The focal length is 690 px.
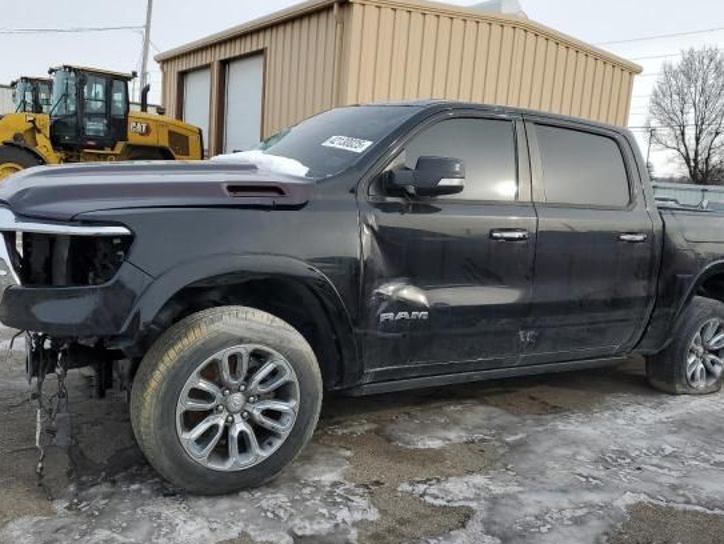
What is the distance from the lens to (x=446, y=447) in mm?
3748

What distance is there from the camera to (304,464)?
343cm

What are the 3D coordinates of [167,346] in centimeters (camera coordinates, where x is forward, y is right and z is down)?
(289, -81, 31)

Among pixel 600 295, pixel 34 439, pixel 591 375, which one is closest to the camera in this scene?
pixel 34 439

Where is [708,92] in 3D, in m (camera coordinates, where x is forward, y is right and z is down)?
(61.21, 30.96, -16.01)

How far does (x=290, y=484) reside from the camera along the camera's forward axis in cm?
320

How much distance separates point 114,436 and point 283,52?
35.2 feet

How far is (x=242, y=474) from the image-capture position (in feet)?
9.92

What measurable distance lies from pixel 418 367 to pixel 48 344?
5.88 ft

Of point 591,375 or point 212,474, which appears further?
point 591,375

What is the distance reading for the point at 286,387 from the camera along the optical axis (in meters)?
3.15

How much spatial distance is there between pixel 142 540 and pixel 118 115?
13.9 metres

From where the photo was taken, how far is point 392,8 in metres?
11.2

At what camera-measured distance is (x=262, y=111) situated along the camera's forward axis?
14131 mm

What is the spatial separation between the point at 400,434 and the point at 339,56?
862 centimetres

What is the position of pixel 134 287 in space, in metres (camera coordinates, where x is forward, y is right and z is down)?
(2.80, -0.92, 0.06)

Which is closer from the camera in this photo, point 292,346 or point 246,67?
point 292,346

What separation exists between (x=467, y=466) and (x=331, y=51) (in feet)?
30.2

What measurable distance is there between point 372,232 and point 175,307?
1.00m

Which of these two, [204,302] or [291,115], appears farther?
[291,115]

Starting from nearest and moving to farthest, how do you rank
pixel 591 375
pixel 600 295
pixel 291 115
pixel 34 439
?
1. pixel 34 439
2. pixel 600 295
3. pixel 591 375
4. pixel 291 115

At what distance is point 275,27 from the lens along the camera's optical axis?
13.4m

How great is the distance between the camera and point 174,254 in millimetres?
2862
